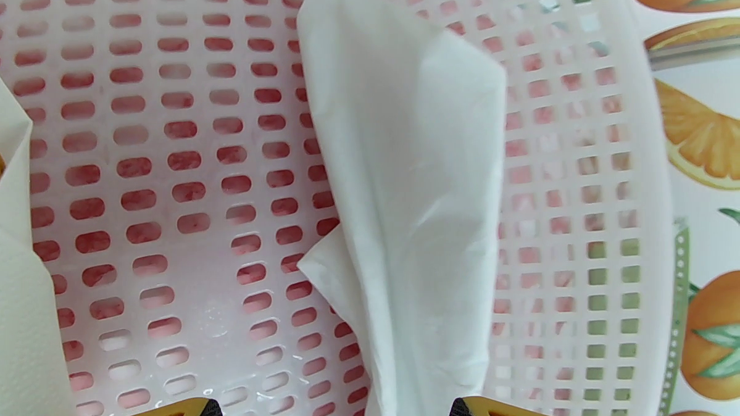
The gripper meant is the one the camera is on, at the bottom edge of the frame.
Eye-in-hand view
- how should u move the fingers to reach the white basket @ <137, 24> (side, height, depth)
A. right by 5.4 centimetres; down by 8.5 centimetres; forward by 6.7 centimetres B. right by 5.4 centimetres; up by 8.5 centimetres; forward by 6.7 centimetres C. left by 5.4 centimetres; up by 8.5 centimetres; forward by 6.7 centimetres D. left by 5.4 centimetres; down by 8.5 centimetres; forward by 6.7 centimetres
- C
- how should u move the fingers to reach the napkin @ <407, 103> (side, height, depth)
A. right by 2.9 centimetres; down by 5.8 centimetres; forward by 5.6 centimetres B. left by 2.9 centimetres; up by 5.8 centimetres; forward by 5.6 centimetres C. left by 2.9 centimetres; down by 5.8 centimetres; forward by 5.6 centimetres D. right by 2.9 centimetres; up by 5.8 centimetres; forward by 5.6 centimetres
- D
